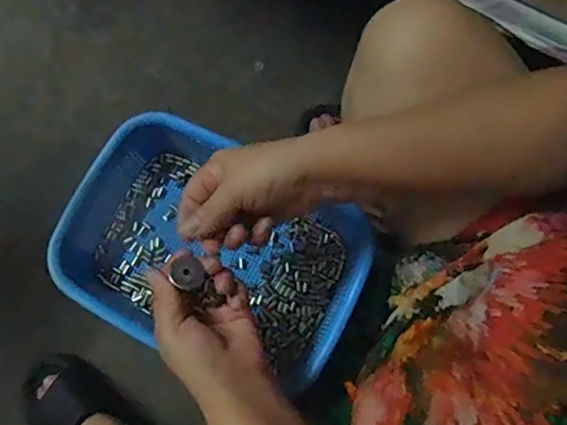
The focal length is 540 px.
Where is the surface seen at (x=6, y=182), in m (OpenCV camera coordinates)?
(-0.479, -0.051, 0.915)

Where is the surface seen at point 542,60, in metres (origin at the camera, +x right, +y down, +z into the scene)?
(0.257, -0.151, 0.550)

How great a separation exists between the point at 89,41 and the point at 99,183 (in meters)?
0.46

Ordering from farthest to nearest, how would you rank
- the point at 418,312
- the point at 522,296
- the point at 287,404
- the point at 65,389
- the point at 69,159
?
the point at 69,159 → the point at 65,389 → the point at 418,312 → the point at 287,404 → the point at 522,296

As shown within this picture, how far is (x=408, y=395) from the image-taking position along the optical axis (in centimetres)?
39.4

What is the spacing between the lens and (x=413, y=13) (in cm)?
43.6

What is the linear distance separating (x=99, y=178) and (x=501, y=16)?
0.45 metres

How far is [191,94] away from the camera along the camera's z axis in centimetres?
96.7

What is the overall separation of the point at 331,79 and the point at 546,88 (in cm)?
55.5

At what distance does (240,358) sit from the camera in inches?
16.23

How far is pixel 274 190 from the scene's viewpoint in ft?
1.36

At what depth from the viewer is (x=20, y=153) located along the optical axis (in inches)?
36.40

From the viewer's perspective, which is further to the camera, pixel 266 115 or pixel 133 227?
pixel 266 115

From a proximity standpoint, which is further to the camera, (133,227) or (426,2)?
(133,227)

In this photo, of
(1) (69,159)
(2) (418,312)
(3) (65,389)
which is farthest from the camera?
(1) (69,159)

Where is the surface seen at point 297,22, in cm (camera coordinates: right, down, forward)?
(2.3, -31.4, 89.5)

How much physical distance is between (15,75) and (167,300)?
0.69m

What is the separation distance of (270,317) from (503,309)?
308 mm

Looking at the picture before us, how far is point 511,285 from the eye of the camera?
301 mm

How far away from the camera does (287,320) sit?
564mm

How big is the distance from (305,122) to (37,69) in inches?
18.78

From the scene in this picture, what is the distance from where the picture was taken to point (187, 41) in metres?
0.94

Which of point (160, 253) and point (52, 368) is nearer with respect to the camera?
point (160, 253)
